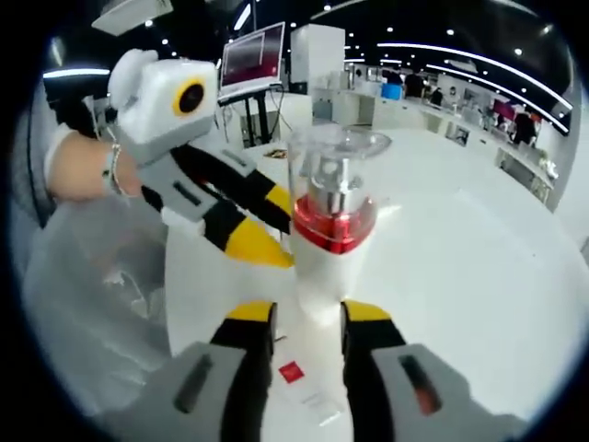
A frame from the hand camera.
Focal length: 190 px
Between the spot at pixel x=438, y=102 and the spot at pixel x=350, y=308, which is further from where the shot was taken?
Out of the spot at pixel x=350, y=308 and the spot at pixel x=438, y=102, the one further from the camera is the spot at pixel x=438, y=102.

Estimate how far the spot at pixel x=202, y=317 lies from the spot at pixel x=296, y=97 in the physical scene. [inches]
Measured in 3D, the distance from the spot at pixel x=296, y=97 to the spot at pixel x=202, y=317 is 82.0 in.

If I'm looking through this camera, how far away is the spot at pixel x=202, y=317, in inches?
Measured from the camera, the spot at pixel x=202, y=317 is 6.5 in away.

